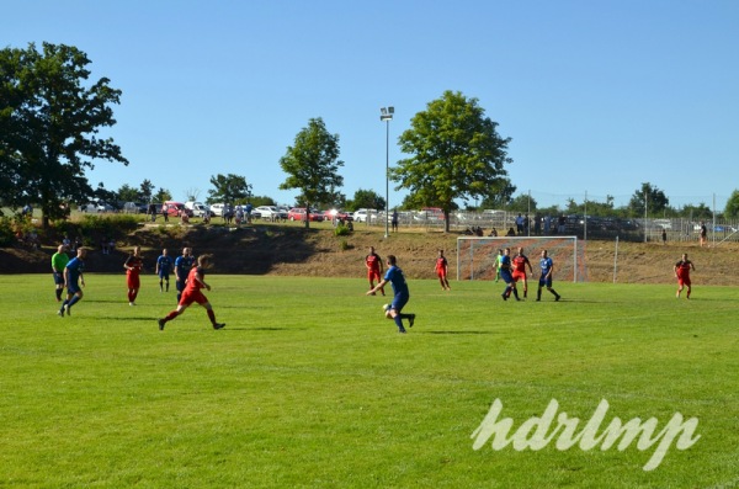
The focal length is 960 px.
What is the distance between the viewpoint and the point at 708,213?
6450 centimetres

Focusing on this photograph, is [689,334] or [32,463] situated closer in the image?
[32,463]

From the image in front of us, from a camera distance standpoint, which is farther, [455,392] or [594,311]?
[594,311]

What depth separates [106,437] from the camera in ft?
33.8

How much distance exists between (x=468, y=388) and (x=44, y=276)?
5098 centimetres

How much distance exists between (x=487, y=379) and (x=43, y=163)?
66777 mm

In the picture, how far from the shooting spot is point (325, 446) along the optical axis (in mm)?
9859

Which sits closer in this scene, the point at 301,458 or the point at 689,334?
the point at 301,458

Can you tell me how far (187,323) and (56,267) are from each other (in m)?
8.30

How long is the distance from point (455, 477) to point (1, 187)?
2733 inches

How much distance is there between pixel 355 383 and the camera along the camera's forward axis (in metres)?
13.9

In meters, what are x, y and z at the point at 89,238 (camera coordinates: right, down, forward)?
(-22.26, -0.49, 76.12)

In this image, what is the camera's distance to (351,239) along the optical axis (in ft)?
250

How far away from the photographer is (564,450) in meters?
9.68

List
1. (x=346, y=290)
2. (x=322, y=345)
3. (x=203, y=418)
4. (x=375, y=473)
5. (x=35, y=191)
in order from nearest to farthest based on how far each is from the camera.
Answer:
(x=375, y=473) < (x=203, y=418) < (x=322, y=345) < (x=346, y=290) < (x=35, y=191)

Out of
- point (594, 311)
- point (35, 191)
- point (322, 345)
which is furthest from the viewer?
point (35, 191)

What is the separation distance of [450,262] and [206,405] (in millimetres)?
55514

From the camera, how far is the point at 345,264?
70125 millimetres

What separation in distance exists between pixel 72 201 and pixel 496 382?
69001mm

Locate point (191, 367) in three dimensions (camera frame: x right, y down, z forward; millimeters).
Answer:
(-2898, 2006, 15602)

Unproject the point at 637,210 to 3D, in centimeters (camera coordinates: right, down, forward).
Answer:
(1948, -251, 6969)

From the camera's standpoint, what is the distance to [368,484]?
8453 millimetres

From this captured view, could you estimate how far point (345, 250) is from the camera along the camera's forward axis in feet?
241
